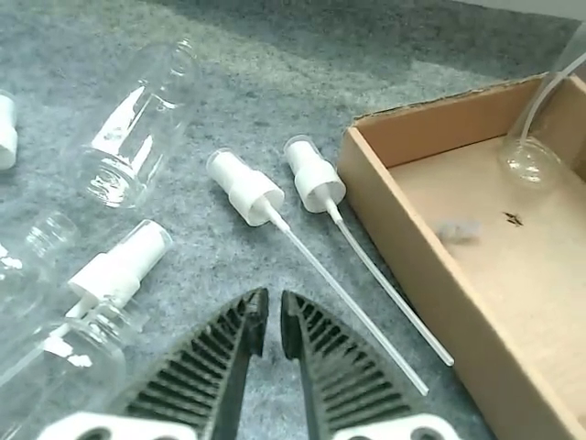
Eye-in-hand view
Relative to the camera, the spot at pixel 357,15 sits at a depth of 332mm.
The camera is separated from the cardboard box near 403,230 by 175mm.
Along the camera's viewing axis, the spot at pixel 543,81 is 231mm out.
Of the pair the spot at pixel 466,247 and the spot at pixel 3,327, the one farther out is the spot at pixel 466,247.
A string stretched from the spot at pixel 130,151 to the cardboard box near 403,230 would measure 135mm.
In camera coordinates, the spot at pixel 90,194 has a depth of 205mm.
